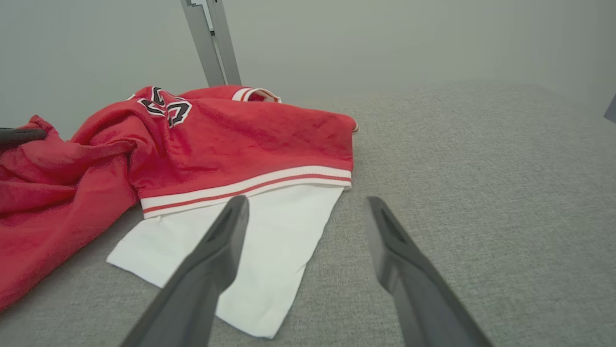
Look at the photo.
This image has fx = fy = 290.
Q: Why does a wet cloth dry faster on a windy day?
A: Moving air carries away water vapour near the cloth, so more water can evaporate.
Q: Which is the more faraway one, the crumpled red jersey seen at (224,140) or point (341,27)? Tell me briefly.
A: Point (341,27) is further away.
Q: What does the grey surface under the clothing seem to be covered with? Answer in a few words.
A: Woven fabric
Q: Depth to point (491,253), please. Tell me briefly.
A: The depth is 18.0 centimetres.
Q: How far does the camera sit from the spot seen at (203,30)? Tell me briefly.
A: About 59.2 centimetres from the camera.
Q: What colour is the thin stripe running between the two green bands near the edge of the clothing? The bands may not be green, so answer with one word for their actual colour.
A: White
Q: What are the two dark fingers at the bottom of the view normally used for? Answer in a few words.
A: Gripping objects
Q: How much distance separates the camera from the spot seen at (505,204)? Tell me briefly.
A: I'd say 21.1 centimetres.
